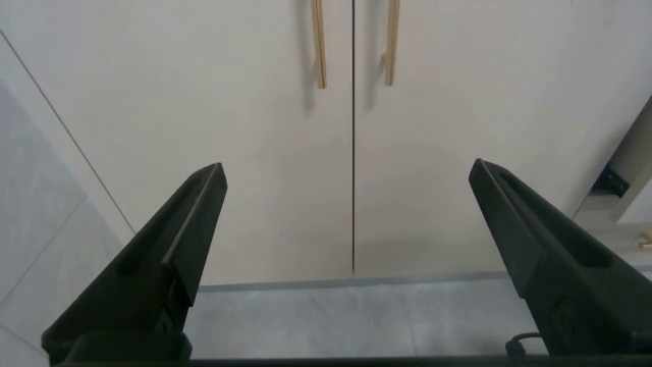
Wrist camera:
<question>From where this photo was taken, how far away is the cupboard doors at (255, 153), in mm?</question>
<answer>535 millimeters</answer>
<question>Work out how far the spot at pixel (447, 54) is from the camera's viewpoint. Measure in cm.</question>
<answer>44.1 centimeters</answer>
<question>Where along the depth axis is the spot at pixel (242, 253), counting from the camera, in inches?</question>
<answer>27.8 inches</answer>
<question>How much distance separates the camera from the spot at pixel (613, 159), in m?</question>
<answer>0.585 meters</answer>
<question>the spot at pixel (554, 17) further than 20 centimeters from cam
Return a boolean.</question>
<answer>true</answer>
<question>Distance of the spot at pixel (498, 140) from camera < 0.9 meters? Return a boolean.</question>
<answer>true</answer>
